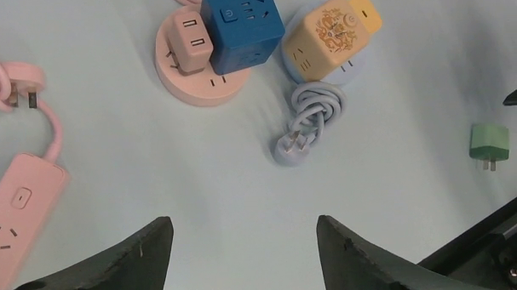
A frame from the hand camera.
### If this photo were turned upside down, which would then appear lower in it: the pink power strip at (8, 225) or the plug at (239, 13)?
the plug

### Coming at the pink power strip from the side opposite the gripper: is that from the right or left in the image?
left

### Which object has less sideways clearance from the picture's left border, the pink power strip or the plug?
the pink power strip

